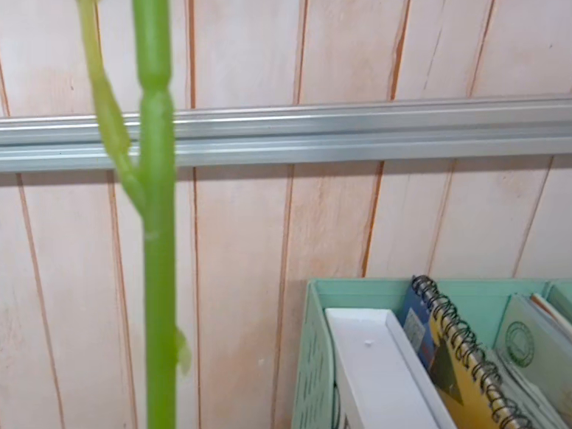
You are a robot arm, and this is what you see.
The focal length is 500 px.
1. Would you say the surface at (434, 157) sits under 780 mm away from the camera? Return a boolean.
True
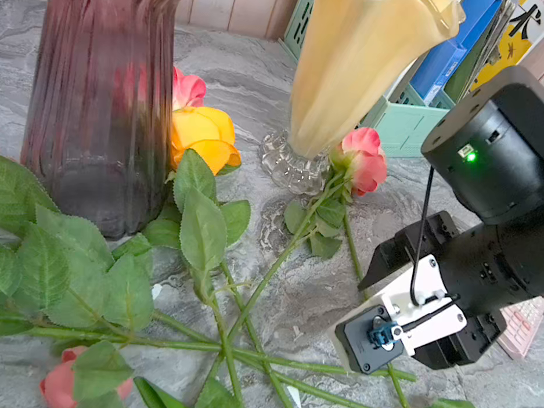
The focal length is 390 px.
2. Would you say the surface at (447, 376) sits under 200 mm away from the camera? Return a boolean.
False
